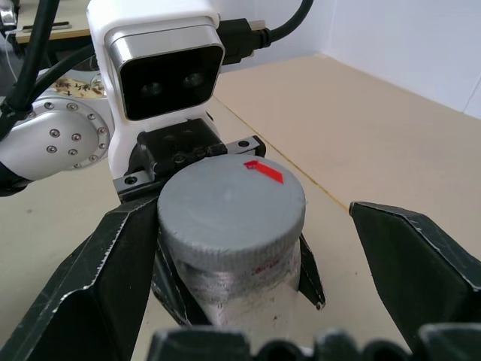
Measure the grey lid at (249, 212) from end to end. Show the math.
True span ≈ 4.4 cm
Opposite edges: (158, 212), (304, 212)
Span in the image = 304 − 158 = 146 px
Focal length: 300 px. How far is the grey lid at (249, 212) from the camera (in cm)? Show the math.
Distance from the camera = focal length × true span ÷ span in the image = 300 × 4.4 ÷ 146 = 9.0 cm
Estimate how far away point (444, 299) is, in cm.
6.2
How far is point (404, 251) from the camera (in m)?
0.074
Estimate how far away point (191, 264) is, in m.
0.085
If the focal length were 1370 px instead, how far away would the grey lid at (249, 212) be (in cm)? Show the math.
Distance from the camera = focal length × true span ÷ span in the image = 1370 × 4.4 ÷ 146 = 41.3 cm
